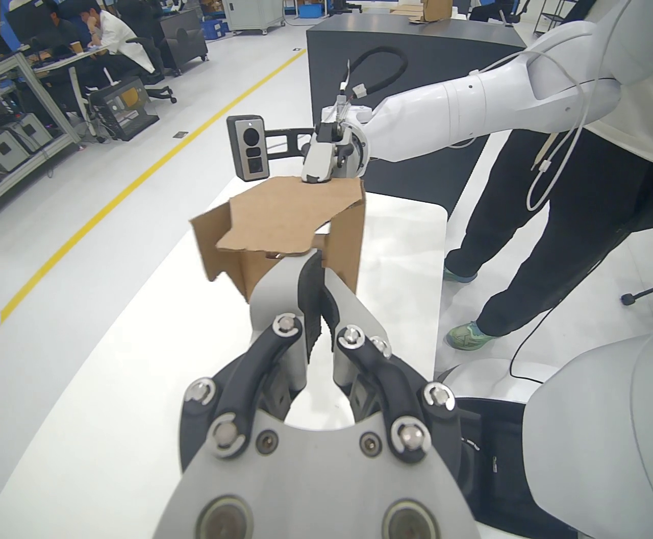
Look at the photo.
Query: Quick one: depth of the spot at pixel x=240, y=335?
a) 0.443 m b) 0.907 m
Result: a
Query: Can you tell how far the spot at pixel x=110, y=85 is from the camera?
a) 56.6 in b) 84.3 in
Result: b
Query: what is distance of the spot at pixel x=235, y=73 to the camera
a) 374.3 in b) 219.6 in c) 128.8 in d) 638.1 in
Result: c
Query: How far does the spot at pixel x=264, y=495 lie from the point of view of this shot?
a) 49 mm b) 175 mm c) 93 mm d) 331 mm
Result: a
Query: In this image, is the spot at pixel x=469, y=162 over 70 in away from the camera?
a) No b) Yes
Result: a
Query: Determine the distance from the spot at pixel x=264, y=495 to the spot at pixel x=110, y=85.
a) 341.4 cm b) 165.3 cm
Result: a
